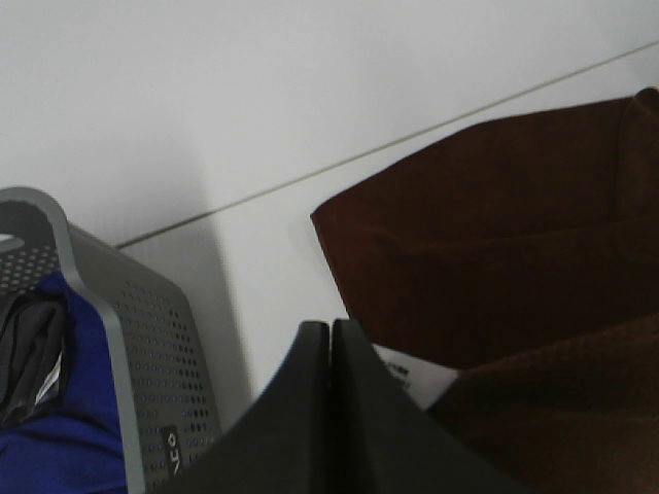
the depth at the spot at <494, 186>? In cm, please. approximately 46.2 centimetres
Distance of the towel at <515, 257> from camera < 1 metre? yes
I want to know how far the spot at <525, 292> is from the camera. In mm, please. approximately 419 millimetres
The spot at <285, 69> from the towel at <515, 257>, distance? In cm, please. approximately 31.0 centimetres
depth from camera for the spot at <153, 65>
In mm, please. approximately 591 millimetres
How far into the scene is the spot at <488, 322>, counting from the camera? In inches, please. approximately 16.3 inches
